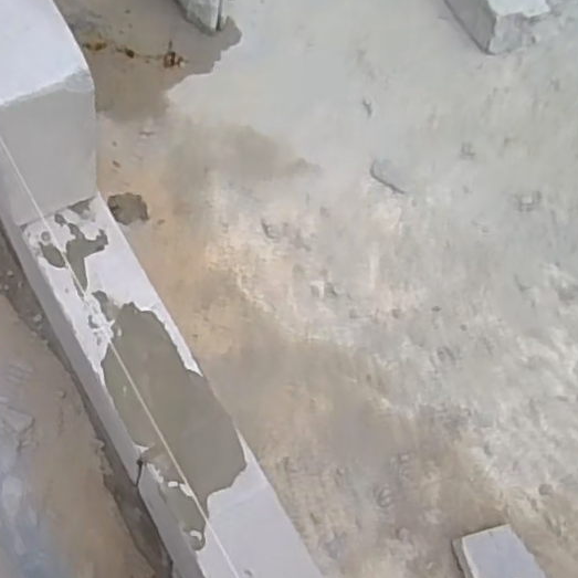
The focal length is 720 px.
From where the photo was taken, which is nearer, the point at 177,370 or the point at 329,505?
the point at 177,370

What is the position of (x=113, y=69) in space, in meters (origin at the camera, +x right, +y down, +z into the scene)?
(-0.266, -0.327, 1.074)

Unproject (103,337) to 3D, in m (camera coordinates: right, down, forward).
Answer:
(-0.192, 0.050, 0.719)

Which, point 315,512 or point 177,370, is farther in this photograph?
point 315,512

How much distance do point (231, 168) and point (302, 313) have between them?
24.0 centimetres

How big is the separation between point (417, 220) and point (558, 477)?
0.40 m

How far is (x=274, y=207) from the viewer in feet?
3.44

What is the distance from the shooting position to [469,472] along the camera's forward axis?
0.95 meters

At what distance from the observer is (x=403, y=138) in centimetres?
113.0

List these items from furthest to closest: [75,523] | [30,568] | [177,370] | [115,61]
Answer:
[115,61] > [75,523] > [177,370] > [30,568]

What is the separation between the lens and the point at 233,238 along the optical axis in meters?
1.01

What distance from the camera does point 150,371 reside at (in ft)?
2.35

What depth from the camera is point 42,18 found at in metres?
0.62

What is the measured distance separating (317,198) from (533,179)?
334 millimetres

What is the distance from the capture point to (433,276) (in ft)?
3.48

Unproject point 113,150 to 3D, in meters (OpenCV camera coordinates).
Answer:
(-0.256, -0.198, 1.029)

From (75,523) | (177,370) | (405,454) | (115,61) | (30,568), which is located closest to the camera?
(30,568)

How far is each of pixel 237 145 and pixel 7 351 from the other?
1.468 ft

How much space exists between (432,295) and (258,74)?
42.6 centimetres

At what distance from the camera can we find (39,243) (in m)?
0.74

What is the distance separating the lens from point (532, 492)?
3.155 ft

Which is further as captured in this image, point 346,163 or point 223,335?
point 346,163

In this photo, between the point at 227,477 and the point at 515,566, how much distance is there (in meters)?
0.42
